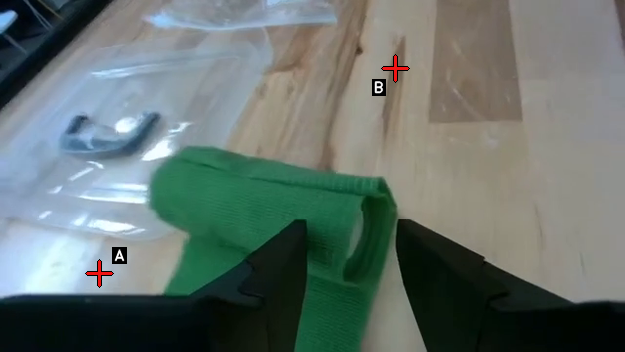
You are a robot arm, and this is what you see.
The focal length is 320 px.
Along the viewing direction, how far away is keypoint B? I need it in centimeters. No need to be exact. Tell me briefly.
About 20 centimeters from the camera.

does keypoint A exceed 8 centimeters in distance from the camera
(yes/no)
Yes

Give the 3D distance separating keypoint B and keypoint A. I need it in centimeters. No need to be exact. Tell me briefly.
Around 22 centimeters, point to point.

